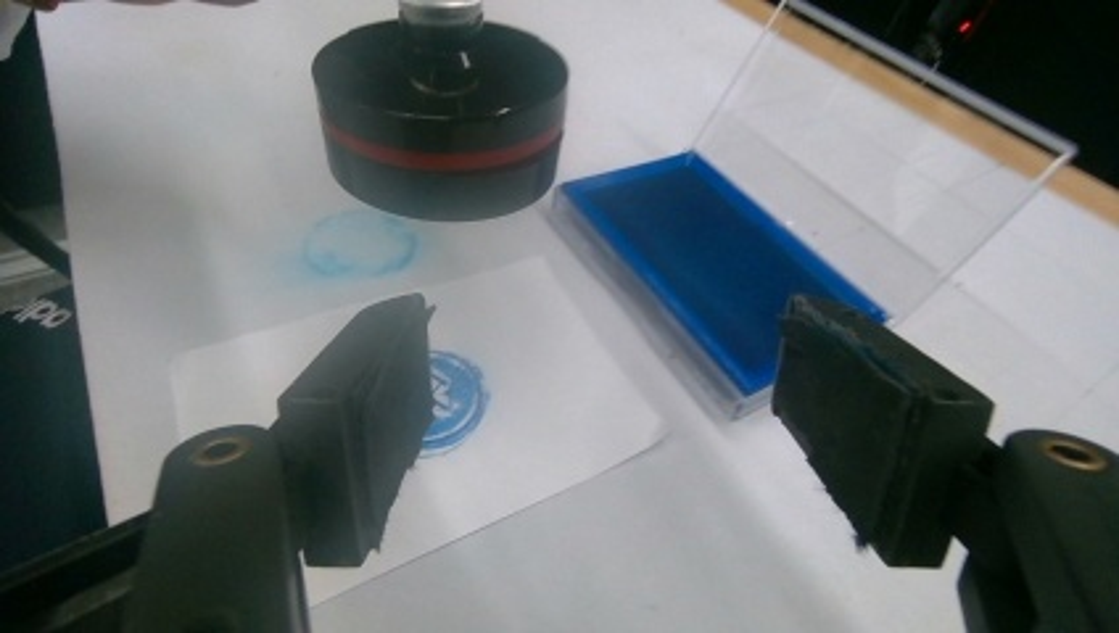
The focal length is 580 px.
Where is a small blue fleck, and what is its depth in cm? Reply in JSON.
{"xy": [360, 243], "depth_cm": 25.5}
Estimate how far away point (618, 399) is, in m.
0.214
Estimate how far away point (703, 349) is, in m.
0.217
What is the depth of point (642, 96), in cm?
37.5
